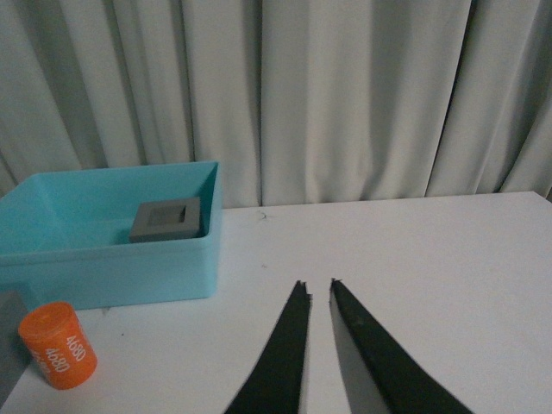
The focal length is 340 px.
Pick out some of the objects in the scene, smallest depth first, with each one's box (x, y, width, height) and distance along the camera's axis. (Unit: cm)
- orange cylindrical container: [18, 302, 79, 88]; 31.7 cm
- dark gray block: [0, 291, 31, 116]; 36.0 cm
- dark gray block: [129, 198, 72, 44]; 47.7 cm
- gray curtain: [0, 0, 552, 207]; 54.3 cm

